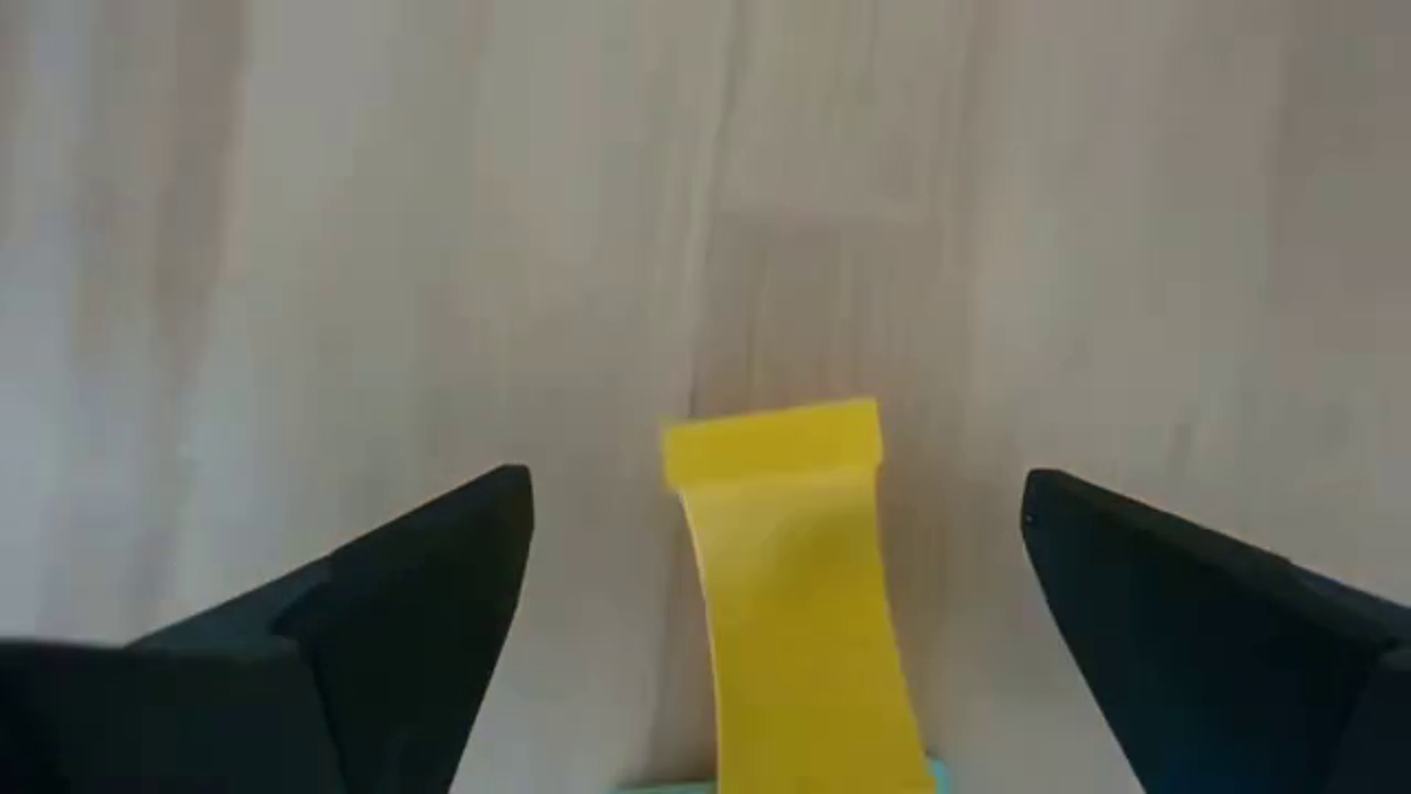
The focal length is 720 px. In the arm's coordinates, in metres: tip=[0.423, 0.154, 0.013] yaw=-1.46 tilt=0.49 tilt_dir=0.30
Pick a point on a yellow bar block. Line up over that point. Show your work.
Yellow bar block: at (796, 585)
Spot straight below the gripper: (772, 511)
Error right in the picture ~ 0.005 m
Error up in the picture ~ -0.012 m
Picture right, in the arm's axes = (cos(yaw), sin(yaw)) = (cos(-1.46), sin(-1.46)) = (0.111, -0.994)
Picture up, in the arm's axes = (-sin(yaw), cos(yaw)) = (0.994, 0.111)
Move = error right * picture right + error up * picture up = 0.005 * (0.111, -0.994) + (-0.012) * (0.994, 0.111) = (-0.011, -0.006) m
New position = tip + move = (0.423, 0.154) + (-0.011, -0.006) = (0.412, 0.148) m
Length of the move = sqrt((-0.011)**2 + (-0.006)**2) = 0.013 m
Already lined up (within 0.02 m)? 0.013 < 0.02, so yes
